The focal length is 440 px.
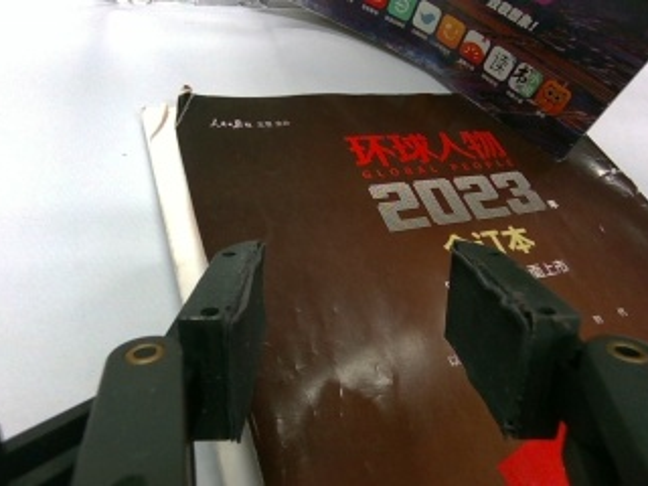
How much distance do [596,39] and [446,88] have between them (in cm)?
7.0

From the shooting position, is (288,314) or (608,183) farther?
(608,183)

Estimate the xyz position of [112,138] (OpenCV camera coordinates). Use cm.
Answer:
(-8.0, -3.9, 16.5)

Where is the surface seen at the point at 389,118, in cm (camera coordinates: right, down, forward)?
(3.0, -5.7, 20.3)

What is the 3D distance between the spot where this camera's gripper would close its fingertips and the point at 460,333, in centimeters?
3.1

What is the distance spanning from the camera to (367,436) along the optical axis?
4.62 inches

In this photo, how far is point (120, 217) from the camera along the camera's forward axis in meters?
0.145

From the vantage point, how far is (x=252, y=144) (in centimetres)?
17.2

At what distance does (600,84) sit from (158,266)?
0.200m

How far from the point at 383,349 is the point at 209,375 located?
0.074 metres

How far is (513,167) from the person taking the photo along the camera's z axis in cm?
20.2

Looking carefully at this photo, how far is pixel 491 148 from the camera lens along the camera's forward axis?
0.207 meters

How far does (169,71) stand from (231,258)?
14.0cm

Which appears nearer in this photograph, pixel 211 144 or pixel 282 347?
pixel 282 347

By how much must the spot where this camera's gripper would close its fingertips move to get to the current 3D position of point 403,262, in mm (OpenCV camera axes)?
(19, -1, 41)

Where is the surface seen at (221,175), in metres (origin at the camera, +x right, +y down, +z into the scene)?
(-0.037, -0.024, 0.159)

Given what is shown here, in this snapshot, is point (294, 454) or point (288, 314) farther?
point (288, 314)

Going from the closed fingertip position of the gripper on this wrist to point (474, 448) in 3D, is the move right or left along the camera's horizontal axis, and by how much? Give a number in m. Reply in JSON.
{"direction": "right", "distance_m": 0.033}

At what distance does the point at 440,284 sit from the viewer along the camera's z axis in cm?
15.3

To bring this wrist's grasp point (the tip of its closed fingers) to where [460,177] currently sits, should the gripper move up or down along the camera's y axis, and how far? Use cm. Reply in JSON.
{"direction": "up", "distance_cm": 3.6}

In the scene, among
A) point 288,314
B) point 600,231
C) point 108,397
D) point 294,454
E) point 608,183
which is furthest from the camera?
point 608,183

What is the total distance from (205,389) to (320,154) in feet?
0.406

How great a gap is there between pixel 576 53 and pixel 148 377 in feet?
0.714

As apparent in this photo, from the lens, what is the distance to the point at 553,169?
209 millimetres

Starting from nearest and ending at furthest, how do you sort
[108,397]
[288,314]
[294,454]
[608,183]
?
[108,397], [294,454], [288,314], [608,183]

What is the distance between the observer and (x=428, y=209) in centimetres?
17.3

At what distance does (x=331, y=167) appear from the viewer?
0.573ft
